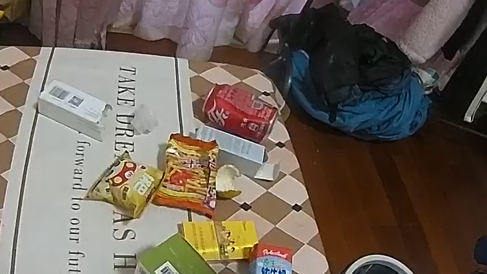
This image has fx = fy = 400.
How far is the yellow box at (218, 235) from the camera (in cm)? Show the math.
Actual size ≈ 5.1 cm
Endpoints: (218, 222), (220, 261)
Size in the image = √((220 - 218)² + (261 - 222)²) = 39 px
Depth = focal length · actual size / size in the image = 400 · 5.1 / 39 = 52.3 cm
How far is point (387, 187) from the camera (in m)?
1.352
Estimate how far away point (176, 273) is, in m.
0.392
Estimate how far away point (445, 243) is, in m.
1.296
